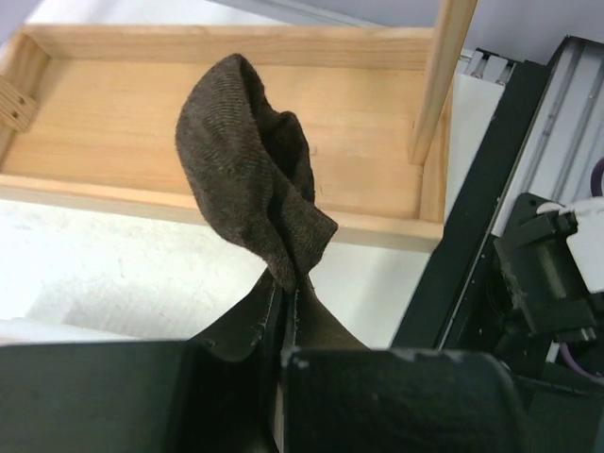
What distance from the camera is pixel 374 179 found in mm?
403

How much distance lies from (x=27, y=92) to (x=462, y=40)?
22.14 inches

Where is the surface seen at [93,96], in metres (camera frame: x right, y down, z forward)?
(-0.284, -0.184, 0.505)

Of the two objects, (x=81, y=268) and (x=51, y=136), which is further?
(x=51, y=136)

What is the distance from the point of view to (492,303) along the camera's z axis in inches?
13.21

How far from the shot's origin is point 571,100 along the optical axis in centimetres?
40.9

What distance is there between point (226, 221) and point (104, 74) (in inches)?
21.01

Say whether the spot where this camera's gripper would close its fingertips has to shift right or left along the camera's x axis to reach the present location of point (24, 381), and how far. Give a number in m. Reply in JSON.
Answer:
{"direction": "left", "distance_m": 0.019}

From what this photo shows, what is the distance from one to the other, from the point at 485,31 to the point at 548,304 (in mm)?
383

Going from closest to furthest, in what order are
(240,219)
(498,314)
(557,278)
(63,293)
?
(240,219), (557,278), (498,314), (63,293)

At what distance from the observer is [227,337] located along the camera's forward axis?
78mm

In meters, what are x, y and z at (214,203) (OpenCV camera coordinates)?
(-0.023, -0.007, 0.099)

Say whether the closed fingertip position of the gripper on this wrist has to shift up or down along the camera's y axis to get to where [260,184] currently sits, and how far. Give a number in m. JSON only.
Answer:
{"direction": "up", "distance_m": 0.029}

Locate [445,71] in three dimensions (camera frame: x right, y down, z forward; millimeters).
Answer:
(105, -115, 266)

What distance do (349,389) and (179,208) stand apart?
1.220ft

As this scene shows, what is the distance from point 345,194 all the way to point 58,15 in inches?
21.86

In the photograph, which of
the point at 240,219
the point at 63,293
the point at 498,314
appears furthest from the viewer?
the point at 63,293

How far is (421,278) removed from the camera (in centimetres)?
37.2

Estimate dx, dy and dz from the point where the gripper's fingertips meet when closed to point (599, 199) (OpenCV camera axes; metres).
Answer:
(0.167, -0.034, 0.049)

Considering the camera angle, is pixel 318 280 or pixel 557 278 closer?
pixel 557 278

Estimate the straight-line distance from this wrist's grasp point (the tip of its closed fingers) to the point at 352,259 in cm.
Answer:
24.4

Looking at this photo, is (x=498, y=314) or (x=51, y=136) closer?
(x=498, y=314)

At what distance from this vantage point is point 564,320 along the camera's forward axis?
0.695ft

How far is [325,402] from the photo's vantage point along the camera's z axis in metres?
0.031

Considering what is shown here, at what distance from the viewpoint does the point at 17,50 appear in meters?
0.494

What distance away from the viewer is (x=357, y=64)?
1.465 feet

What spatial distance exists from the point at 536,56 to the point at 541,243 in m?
0.351
